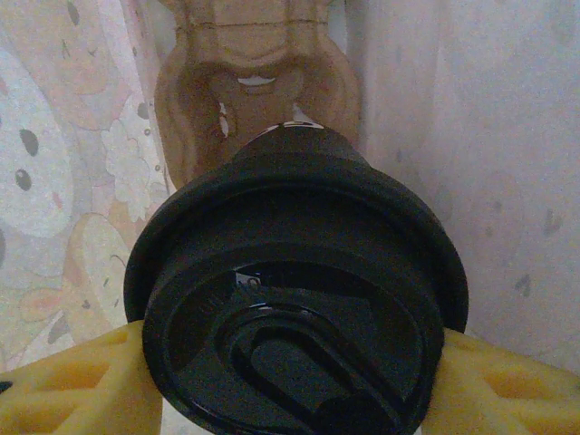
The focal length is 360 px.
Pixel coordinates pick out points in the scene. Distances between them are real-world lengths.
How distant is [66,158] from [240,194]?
0.651ft

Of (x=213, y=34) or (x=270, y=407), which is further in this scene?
(x=213, y=34)

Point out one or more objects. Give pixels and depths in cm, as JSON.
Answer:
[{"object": "brown cup holder", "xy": [255, 82], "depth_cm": 20.5}]

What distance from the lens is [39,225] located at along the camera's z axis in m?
0.23

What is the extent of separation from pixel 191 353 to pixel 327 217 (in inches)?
1.71

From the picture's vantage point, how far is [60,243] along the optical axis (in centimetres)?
24.1

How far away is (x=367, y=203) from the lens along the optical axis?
77 millimetres

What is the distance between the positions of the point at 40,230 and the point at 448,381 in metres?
0.25

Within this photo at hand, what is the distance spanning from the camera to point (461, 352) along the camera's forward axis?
7.6cm

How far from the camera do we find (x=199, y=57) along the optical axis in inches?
6.83

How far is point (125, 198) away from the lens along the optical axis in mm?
242

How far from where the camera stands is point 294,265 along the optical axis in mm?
69

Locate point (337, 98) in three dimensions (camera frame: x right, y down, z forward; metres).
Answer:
(0.026, -0.062, 0.184)

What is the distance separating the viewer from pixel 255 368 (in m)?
0.08

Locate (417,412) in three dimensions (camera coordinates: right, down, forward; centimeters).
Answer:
(3.0, 4.6, 8.3)

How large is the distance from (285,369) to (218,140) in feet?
0.54

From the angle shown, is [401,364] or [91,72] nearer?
[401,364]
